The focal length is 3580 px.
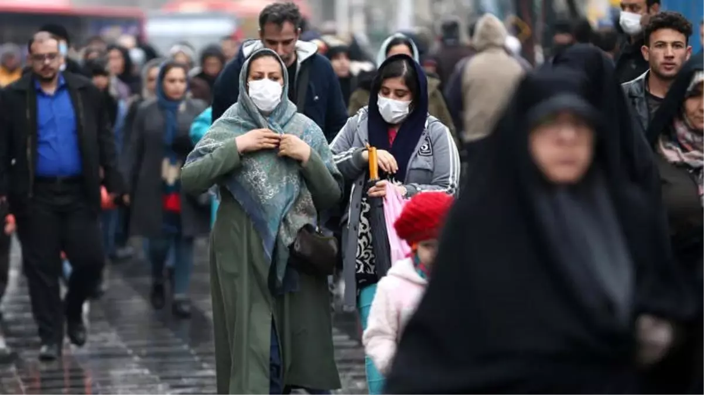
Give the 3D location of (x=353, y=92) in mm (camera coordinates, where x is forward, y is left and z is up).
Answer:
(23859, -10, 698)

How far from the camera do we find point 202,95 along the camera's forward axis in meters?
30.3

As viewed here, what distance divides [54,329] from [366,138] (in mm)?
6556

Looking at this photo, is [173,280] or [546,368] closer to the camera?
[546,368]

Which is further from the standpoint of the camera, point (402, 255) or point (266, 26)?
point (266, 26)

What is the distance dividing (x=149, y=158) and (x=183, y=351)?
368cm

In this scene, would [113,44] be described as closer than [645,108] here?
No

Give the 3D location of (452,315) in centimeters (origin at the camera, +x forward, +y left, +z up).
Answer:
(886, -25, -29)

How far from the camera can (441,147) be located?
15906mm

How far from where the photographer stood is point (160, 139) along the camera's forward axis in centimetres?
2603

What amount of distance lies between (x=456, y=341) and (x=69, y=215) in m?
13.4

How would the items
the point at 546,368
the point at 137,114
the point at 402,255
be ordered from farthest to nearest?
the point at 137,114 → the point at 402,255 → the point at 546,368

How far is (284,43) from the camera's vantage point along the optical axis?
1827 cm

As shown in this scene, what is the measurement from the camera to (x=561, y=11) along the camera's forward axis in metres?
51.3

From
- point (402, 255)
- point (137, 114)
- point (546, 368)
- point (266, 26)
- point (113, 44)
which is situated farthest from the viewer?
point (113, 44)

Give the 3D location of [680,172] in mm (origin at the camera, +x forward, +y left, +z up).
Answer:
(14992, -1374, 105)

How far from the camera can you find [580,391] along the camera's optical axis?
873 centimetres

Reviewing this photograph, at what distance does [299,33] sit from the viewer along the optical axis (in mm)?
18547

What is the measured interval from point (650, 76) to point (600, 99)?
3428 mm

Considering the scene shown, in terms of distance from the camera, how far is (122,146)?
3222 centimetres

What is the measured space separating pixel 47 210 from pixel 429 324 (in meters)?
13.2

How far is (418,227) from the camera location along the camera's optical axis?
469 inches

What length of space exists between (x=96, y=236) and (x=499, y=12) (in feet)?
124
